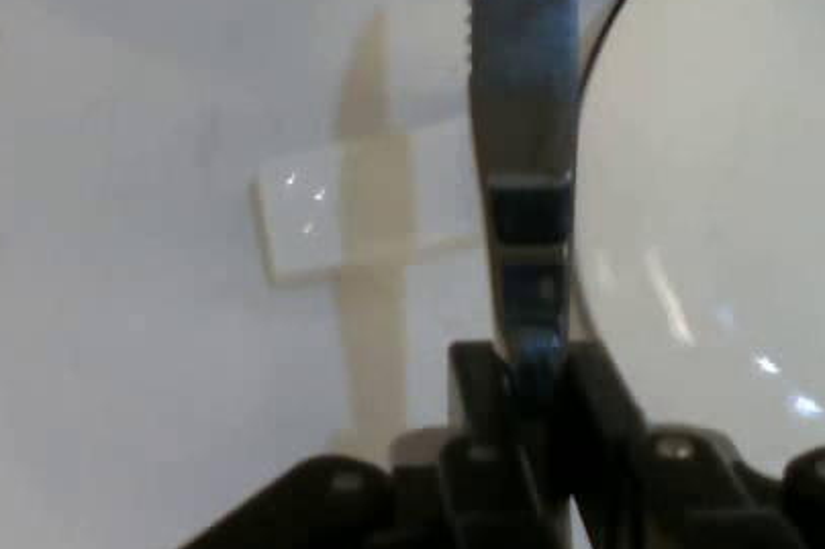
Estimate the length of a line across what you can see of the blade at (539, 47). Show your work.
Physical span ~ 1.3 cm
Opposite edges: (472, 47), (576, 47)
Span in the image = 576 - 472 = 104 px
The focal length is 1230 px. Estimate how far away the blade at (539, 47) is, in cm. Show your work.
Distance = focal length * physical span / span in the image = 1230 * 1.3 / 104 = 15.4 cm
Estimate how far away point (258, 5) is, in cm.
33.8
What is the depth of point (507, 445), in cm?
14.0
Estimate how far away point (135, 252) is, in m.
0.329
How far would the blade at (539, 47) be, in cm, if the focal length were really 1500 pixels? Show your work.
Distance = focal length * physical span / span in the image = 1500 * 1.3 / 104 = 18.8 cm
